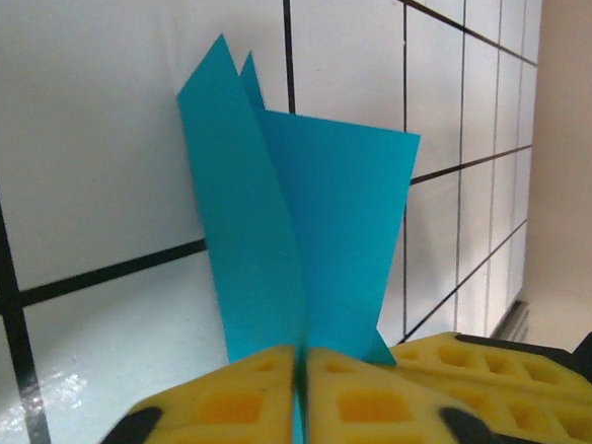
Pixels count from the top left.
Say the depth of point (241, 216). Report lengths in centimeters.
~11.0 centimeters

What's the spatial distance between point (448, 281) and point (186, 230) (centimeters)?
~25.3 centimeters

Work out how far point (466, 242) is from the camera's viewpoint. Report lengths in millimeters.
~346 millimeters

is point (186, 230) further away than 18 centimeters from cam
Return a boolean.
false

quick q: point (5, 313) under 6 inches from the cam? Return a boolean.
true

